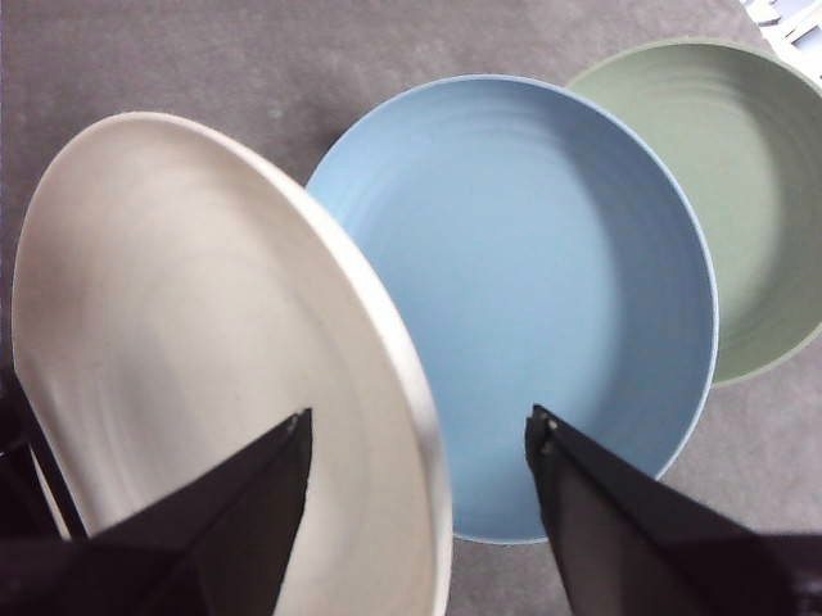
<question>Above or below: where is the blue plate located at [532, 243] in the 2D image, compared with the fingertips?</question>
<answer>above</answer>
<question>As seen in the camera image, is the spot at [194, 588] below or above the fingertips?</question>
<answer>below</answer>
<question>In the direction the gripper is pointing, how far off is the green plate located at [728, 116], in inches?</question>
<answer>9 inches</answer>
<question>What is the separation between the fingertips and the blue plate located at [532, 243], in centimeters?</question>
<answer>15 centimeters</answer>
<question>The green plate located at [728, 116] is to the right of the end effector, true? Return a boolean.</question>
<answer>true</answer>
